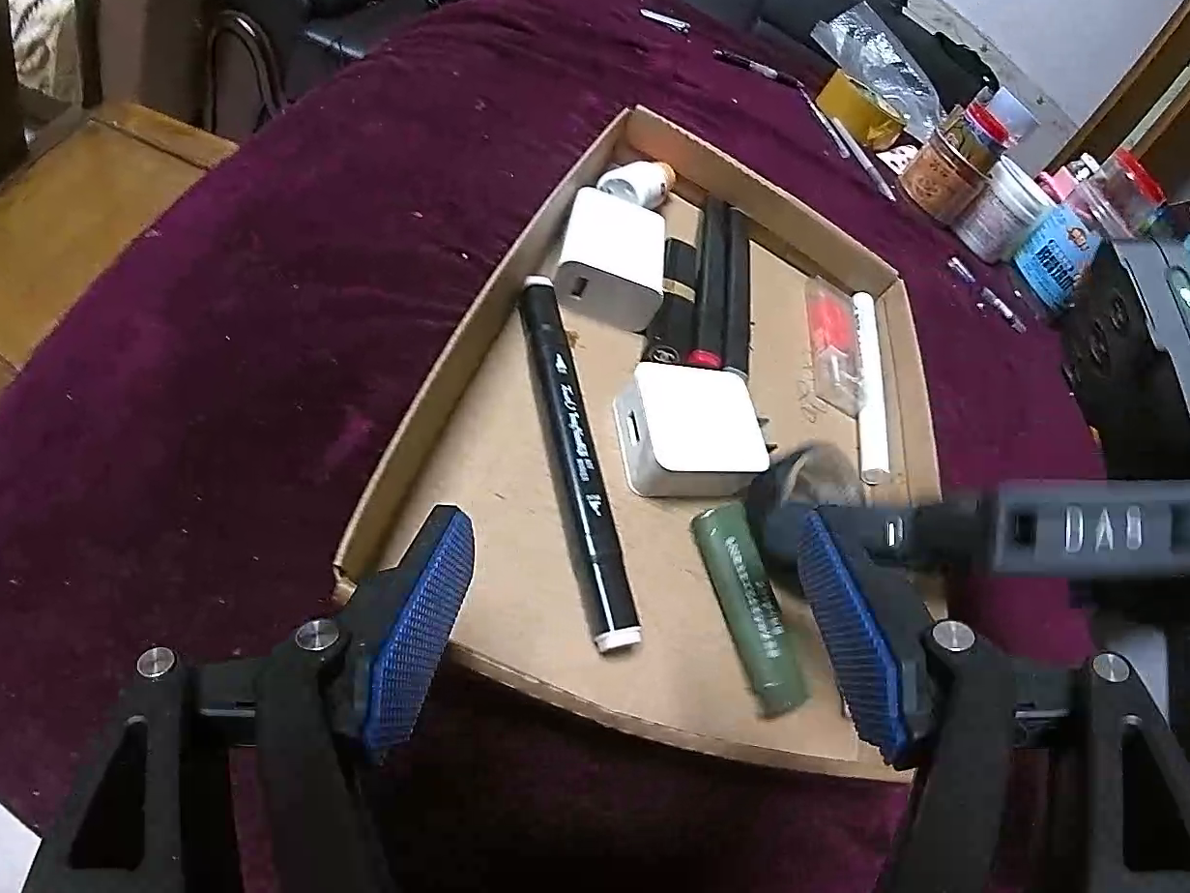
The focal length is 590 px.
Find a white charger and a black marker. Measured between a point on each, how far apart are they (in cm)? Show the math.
White charger: pixel (608, 276), depth ~ 23.6 cm
Black marker: pixel (576, 463), depth ~ 19.0 cm
Offset across the image ~ 6.8 cm
Depth offset = 23.6 - 19.0 = 4.6 cm
Distance = sqrt(offset across the image**2 + depth offset**2) = sqrt(6.8**2 + 4.6**2) = 8.2 cm
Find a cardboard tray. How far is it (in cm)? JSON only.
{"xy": [469, 446], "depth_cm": 19.2}
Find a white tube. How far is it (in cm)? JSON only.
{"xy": [871, 406], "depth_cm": 29.2}
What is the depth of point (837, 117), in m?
0.607
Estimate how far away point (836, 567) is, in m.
0.094
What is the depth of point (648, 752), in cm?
15.4
